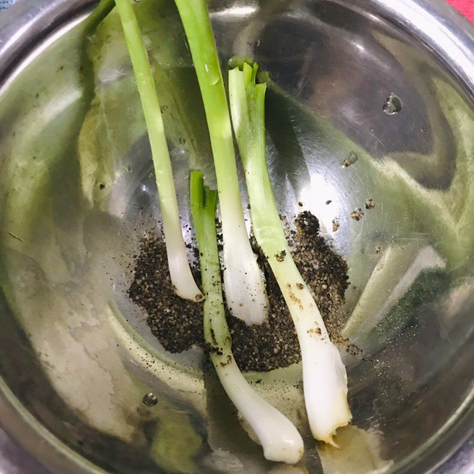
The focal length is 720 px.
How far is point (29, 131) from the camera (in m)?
0.240
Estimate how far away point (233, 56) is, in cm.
26.7
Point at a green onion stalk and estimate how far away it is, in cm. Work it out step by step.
Location: (282, 261)
Edge pixels: (234, 69), (329, 442)
Span in the image = √((329 − 234)² + (442 − 69)²) = 385 px
Physical span ≈ 13.8 cm
Distance = focal length × physical span / span in the image = 720 × 13.8 / 385 = 25.8 cm
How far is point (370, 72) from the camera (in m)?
0.255
